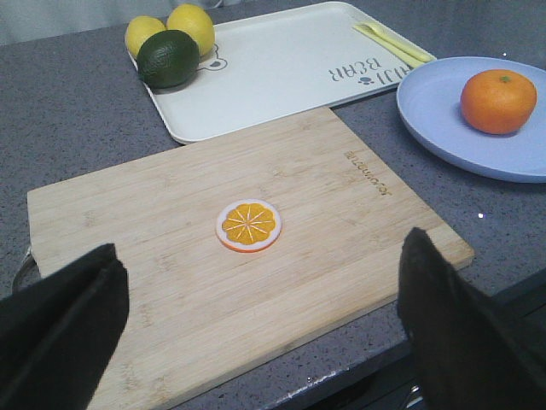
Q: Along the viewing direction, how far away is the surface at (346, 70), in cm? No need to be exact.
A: 57
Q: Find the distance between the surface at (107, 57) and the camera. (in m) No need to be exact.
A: 0.61
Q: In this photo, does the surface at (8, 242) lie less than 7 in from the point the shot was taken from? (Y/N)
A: N.
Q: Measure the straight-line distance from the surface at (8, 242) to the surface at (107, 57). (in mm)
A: 336
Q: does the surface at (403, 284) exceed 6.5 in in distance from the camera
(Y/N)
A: N.
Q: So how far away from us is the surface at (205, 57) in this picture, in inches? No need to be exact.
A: 24
